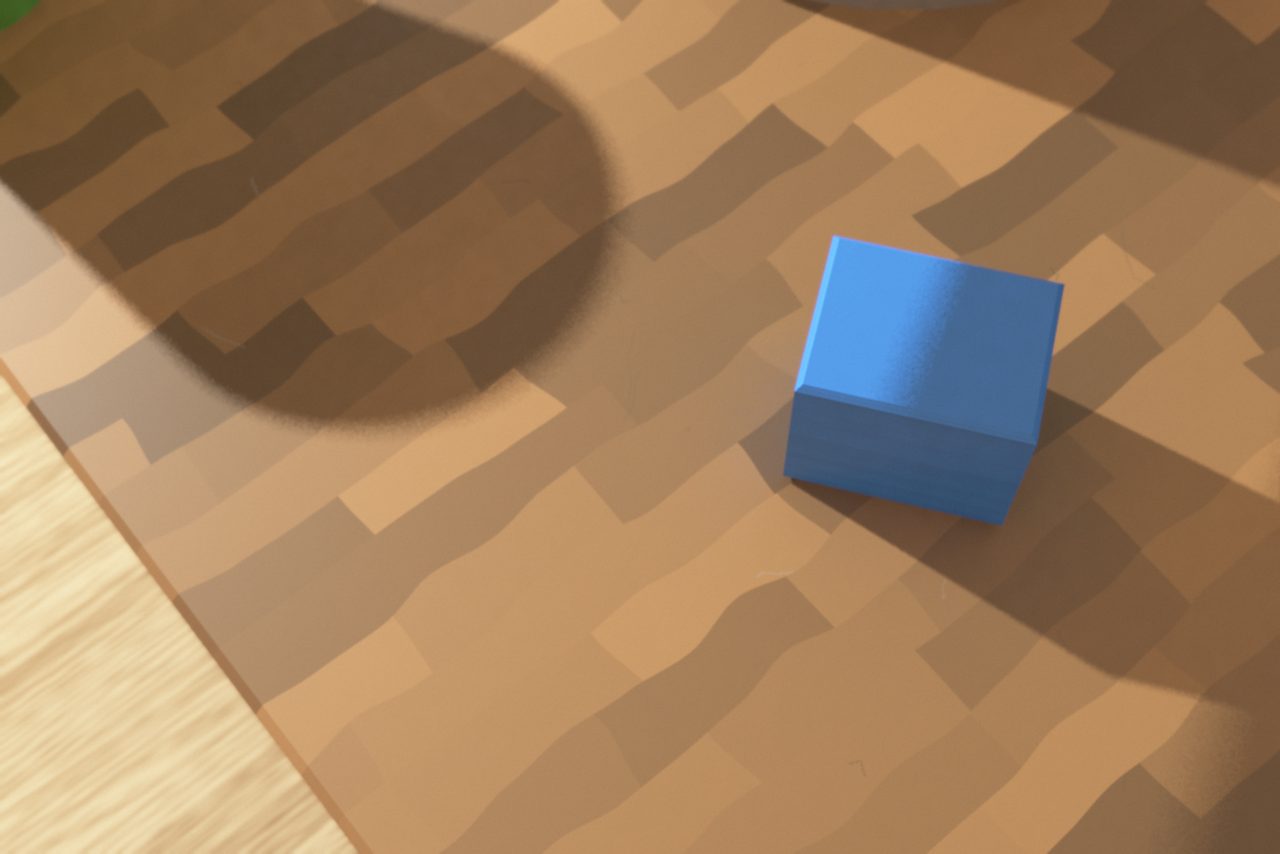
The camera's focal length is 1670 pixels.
In the comparison between the surface at column 1005, row 258 and the surface at column 849, row 415, the closer to the camera is the surface at column 849, row 415.
Between the surface at column 828, row 77 and the surface at column 832, row 401, the greater distance from the camera belongs to the surface at column 828, row 77.
From the block at column 923, row 380 to the surface at column 1005, row 258 it is 0.067 m.
